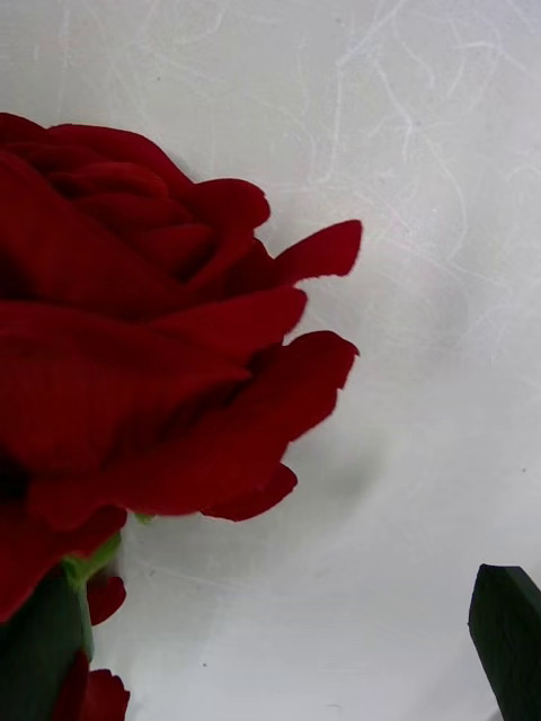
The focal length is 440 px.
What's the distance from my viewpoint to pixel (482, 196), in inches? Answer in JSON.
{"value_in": 4.1}
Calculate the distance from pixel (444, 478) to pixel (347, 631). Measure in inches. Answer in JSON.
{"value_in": 3.0}
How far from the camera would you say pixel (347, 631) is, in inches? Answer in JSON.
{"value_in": 6.7}
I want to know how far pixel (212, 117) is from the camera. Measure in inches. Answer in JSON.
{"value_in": 3.7}
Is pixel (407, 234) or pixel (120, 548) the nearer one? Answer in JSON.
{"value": "pixel (407, 234)"}
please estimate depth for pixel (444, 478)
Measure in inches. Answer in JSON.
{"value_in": 5.5}
